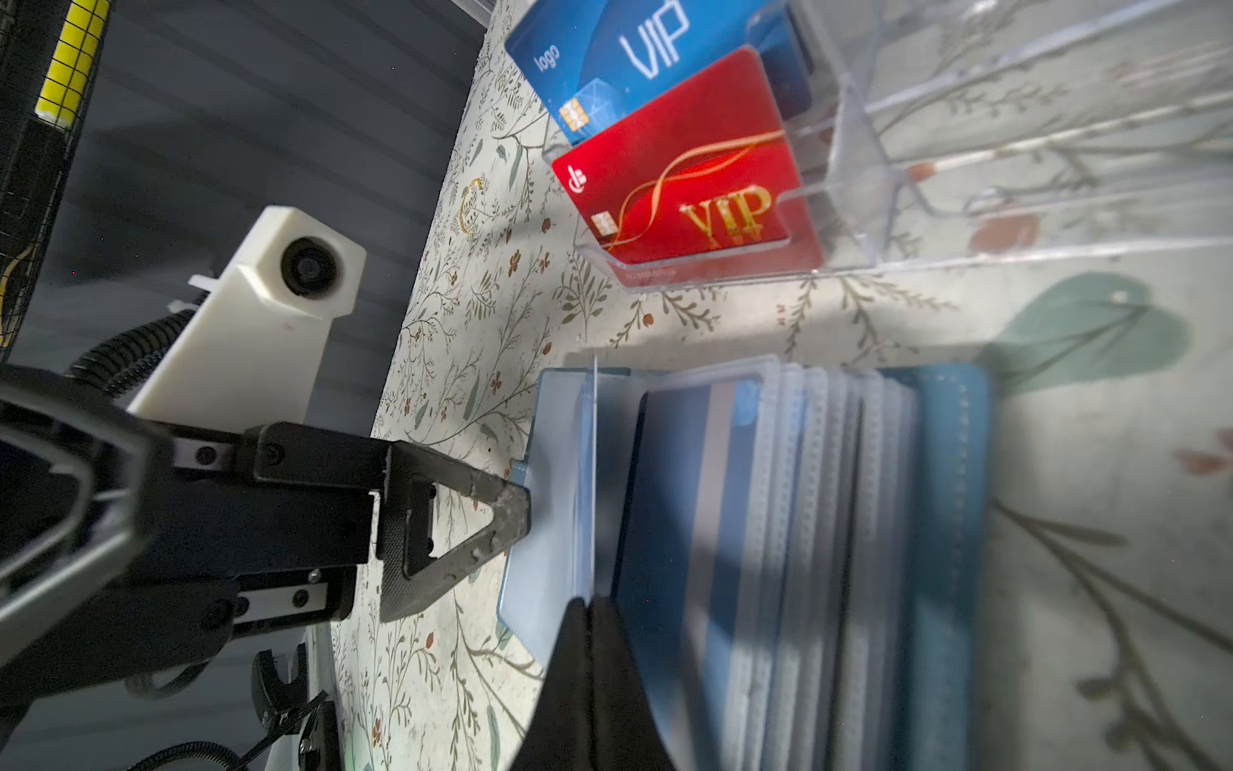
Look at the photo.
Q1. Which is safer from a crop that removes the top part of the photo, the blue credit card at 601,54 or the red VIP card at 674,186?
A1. the red VIP card

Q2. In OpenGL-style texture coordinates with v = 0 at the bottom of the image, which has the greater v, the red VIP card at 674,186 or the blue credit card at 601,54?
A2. the blue credit card

